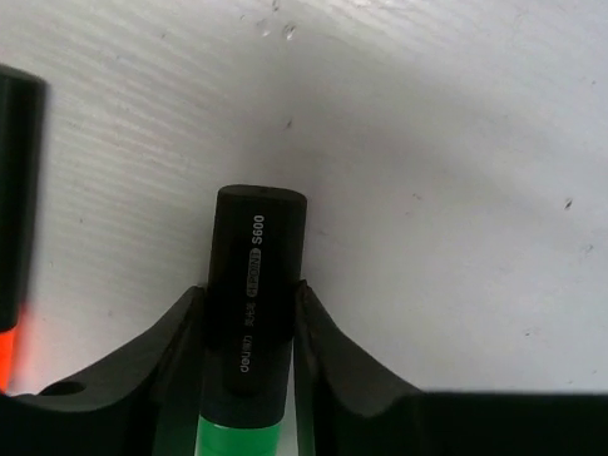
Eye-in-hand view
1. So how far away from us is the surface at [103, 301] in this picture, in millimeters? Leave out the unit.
145
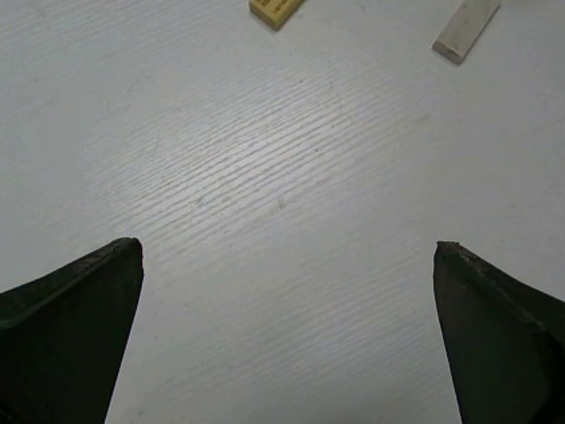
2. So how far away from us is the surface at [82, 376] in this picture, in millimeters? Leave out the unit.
114
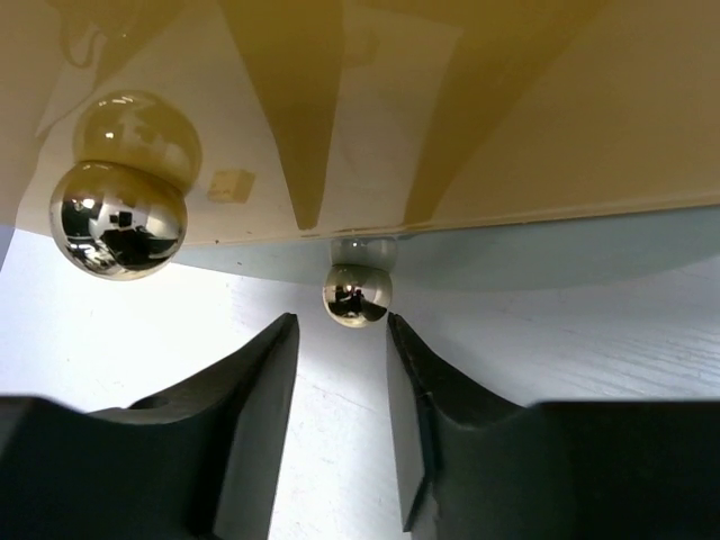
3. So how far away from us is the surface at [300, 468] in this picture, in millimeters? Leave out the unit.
215
